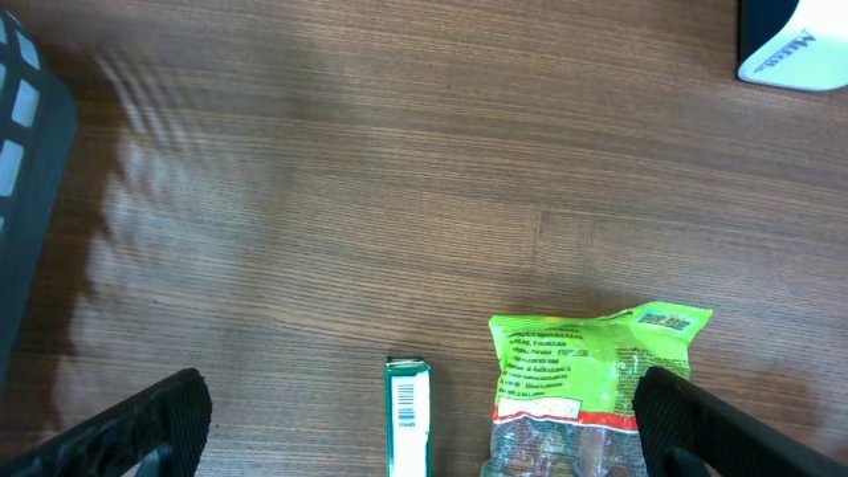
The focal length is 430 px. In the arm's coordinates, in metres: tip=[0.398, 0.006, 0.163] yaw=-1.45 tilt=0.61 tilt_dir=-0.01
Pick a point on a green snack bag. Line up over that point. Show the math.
Green snack bag: pixel (575, 362)
Going straight down, the gripper lands at: (396, 333)
Gap right in the image: about 0.099 m
Gap up in the image: about -0.012 m
Image right, in the arm's axes = (cos(yaw), sin(yaw)) = (cos(-1.45), sin(-1.45)) = (0.121, -0.993)
Image up, in the arm's axes = (-sin(yaw), cos(yaw)) = (0.993, 0.121)
Move = gap right * image right + gap up * image up = 0.099 * (0.121, -0.993) + (-0.012) * (0.993, 0.121) = (0.000, -0.100) m
New position = tip + move = (0.398, 0.006) + (0.000, -0.100) = (0.398, -0.094) m
Length of the move = sqrt(0.000^2 + (-0.100)^2) = 0.100 m
Lined up already (within 0.02 m)? 0.100 >= 0.02, so no
